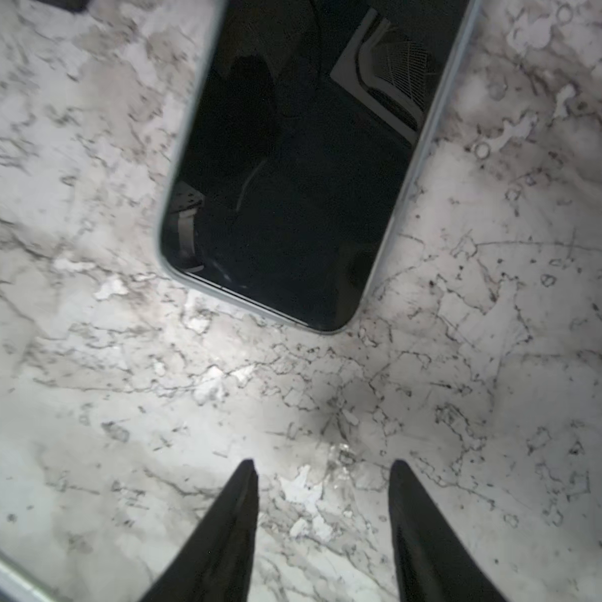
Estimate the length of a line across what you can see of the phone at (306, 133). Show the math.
True size ≈ 7.8 cm
Opposite edges: (195, 93), (417, 174)
Size in pixels = √((417 − 195)² + (174 − 93)²) = 236 px
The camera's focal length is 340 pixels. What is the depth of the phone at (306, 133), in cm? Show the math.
Distance = focal length × true size ÷ size in pixels = 340 × 7.8 ÷ 236 = 11.2 cm
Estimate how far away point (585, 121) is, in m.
0.114
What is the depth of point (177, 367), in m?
0.126
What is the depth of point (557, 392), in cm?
12.3
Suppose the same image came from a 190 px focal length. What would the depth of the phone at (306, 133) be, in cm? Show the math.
Distance = focal length × true size ÷ size in pixels = 190 × 7.8 ÷ 236 = 6.3 cm
